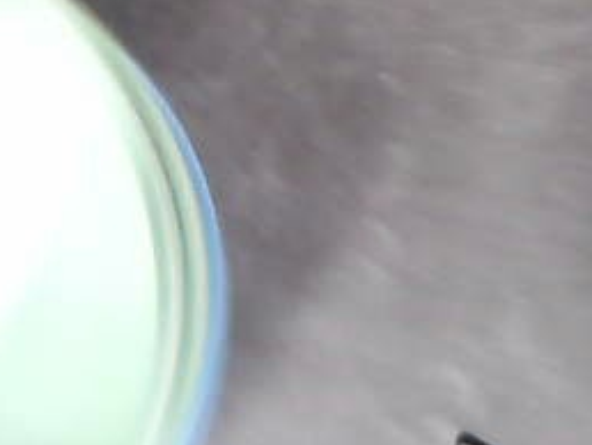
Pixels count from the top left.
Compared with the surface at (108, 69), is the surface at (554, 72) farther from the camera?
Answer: yes
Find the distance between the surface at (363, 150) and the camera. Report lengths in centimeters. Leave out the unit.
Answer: 25.1
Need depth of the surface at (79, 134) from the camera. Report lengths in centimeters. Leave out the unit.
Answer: 23.1
